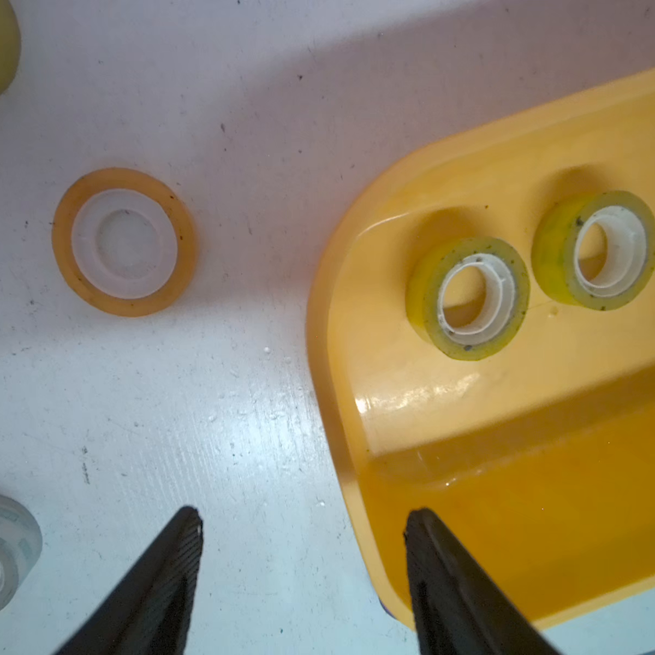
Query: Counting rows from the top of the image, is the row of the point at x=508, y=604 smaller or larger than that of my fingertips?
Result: Larger
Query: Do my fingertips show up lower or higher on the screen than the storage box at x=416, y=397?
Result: Lower
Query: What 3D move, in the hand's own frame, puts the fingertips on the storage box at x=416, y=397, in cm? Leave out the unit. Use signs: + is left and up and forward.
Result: (-5.7, -2.4, 8.4)
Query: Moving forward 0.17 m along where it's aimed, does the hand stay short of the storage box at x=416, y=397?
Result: No
